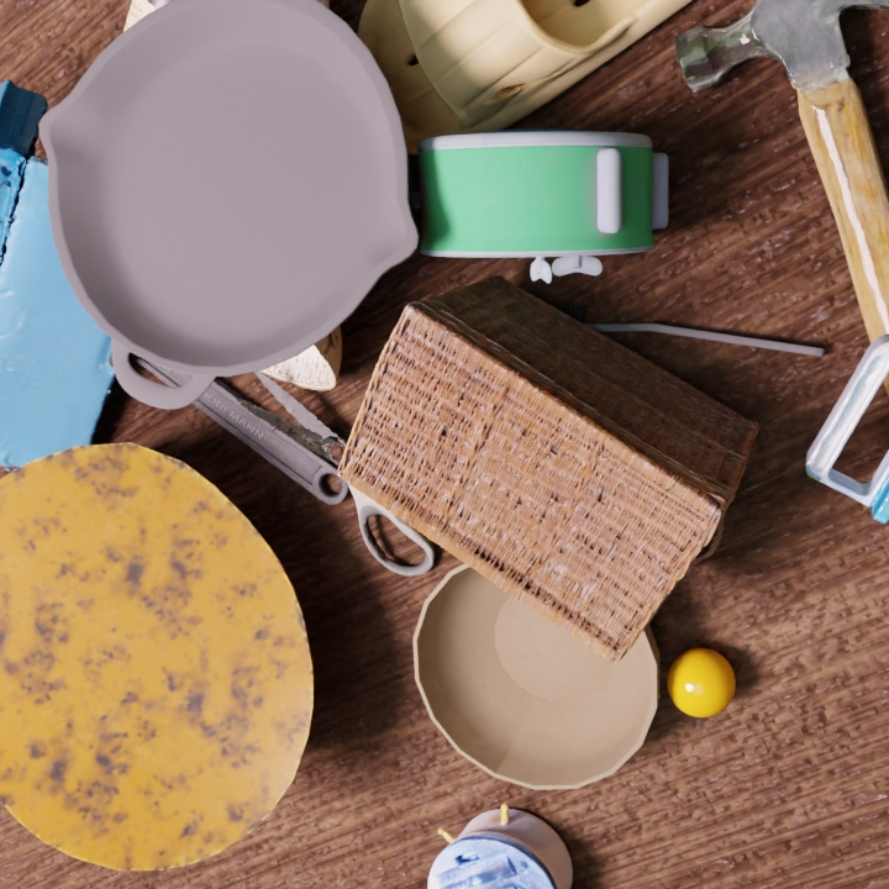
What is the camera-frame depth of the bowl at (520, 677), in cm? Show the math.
Edges: (412, 646), (648, 733)
True span across the line of sight ≈ 15.3 cm
Apparent span = sqrt((648 - 412)^2 + (733 - 646)^2) = 252 px
Focal length ≈ 1130 px
Depth = focal length * true span / apparent span = 1130 * 15.3 / 252 = 68.6 cm
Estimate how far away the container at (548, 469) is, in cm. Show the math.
Edges: (381, 350), (712, 546)
True span across the line of sight ≈ 20.8 cm
Apparent span = sqrt((712 - 381)^2 + (546 - 350)^2) = 385 px
Depth = focal length * true span / apparent span = 1130 * 20.8 / 385 = 61.0 cm
